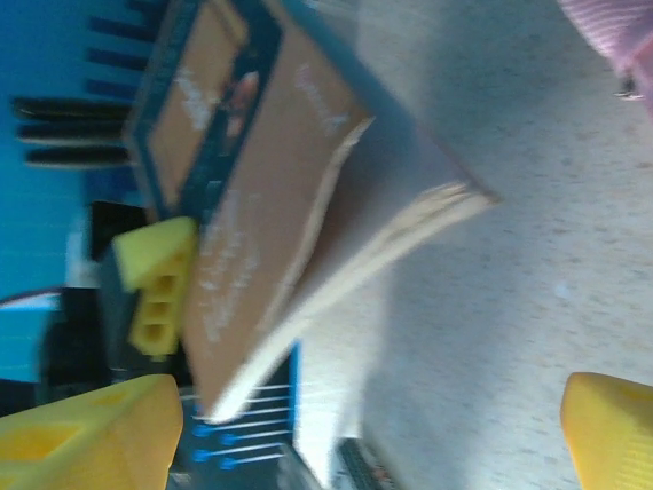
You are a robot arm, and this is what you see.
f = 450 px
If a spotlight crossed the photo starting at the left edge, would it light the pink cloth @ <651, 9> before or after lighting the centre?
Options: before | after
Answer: after
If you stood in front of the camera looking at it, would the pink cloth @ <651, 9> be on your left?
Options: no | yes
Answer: yes
